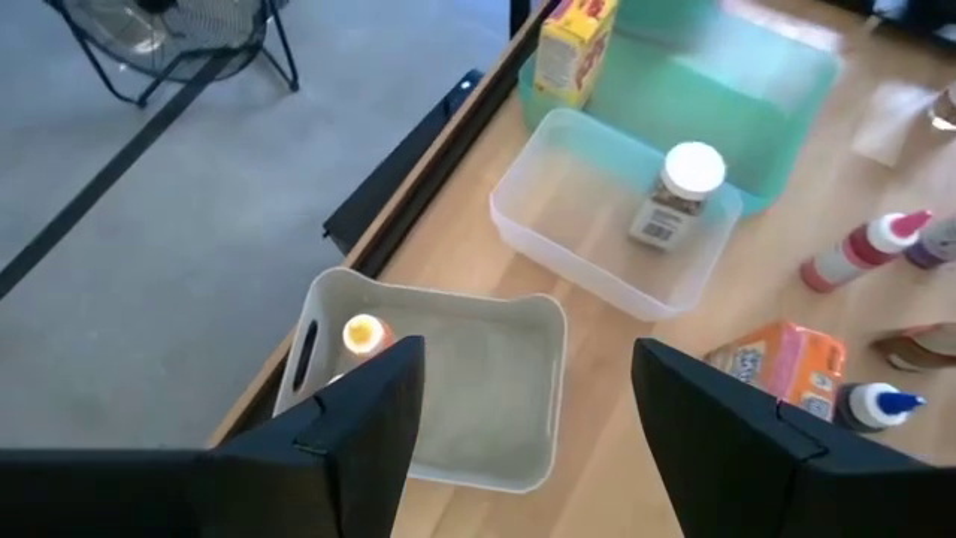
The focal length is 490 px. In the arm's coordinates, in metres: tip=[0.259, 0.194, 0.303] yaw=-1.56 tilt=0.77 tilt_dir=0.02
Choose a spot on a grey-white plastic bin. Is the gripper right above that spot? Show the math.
Grey-white plastic bin: pixel (486, 446)
Where the gripper would land: (502, 451)
Offset right in the picture ≈ -0.013 m
Offset up in the picture ≈ 0.004 m
Picture right, in the arm's axes = (cos(yaw), sin(yaw)) = (cos(-1.56), sin(-1.56)) = (0.011, -1.000)
Picture up, in the arm's axes = (-sin(yaw), cos(yaw)) = (1.000, 0.011)
Move = offset right × picture right + offset up × picture up = -0.013 × (0.011, -1.000) + 0.004 × (1.000, 0.011) = (0.004, 0.013) m
New position = tip + move = (0.259, 0.194) + (0.004, 0.013) = (0.263, 0.207) m
Length of the move = √(0.004² + 0.013²) = 0.014 m
Lined up (within 0.02 m)? 0.014 < 0.02, so yes
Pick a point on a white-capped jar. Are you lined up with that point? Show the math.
White-capped jar: pixel (695, 169)
Where the gripper would land: (502, 451)
Offset right in the picture ≈ 0.147 m
Offset up in the picture ≈ 0.191 m
Picture right, in the arm's axes = (cos(yaw), sin(yaw)) = (cos(-1.56), sin(-1.56)) = (0.011, -1.000)
Picture up, in the arm's axes = (-sin(yaw), cos(yaw)) = (1.000, 0.011)
Move = offset right × picture right + offset up × picture up = 0.147 × (0.011, -1.000) + 0.191 × (1.000, 0.011) = (0.193, -0.145) m
New position = tip + move = (0.259, 0.194) + (0.193, -0.145) = (0.452, 0.049) m
Length of the move = √(0.193² + (-0.145)²) = 0.241 m
Lined up (within 0.02 m)? 0.241 ≥ 0.02, so no
